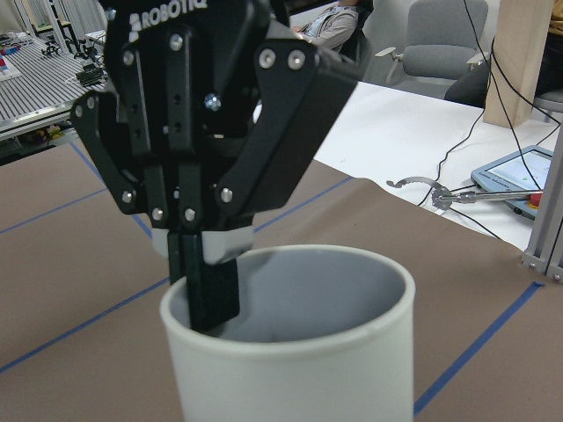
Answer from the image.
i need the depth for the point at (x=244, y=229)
15.9 centimetres
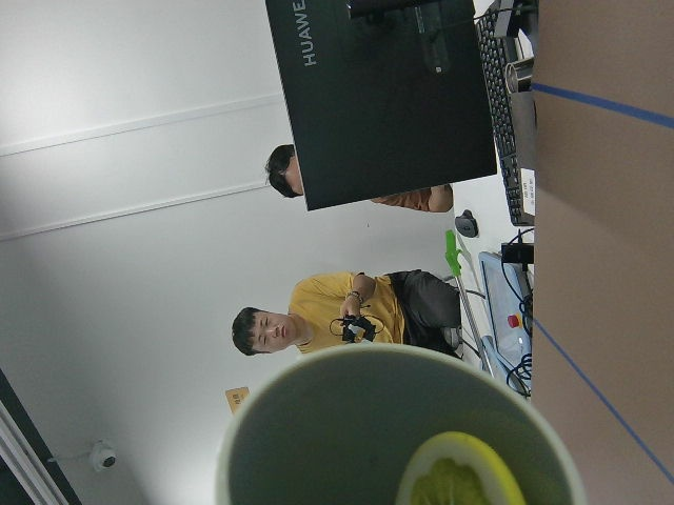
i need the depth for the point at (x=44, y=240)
265.2 centimetres
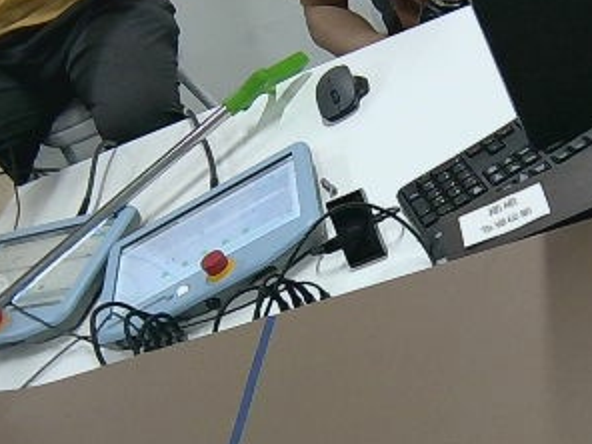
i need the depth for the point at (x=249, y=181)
120.6 centimetres
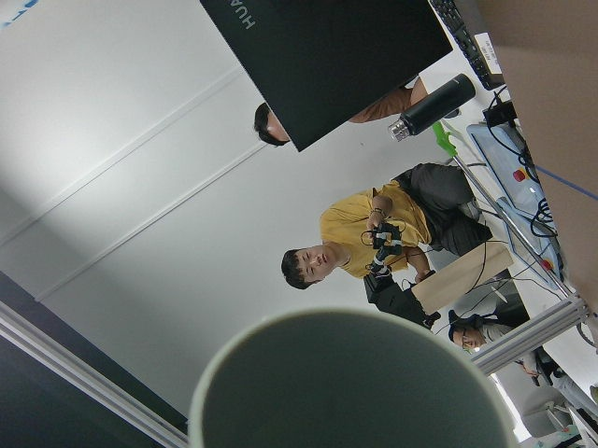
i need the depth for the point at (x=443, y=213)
203.9 centimetres
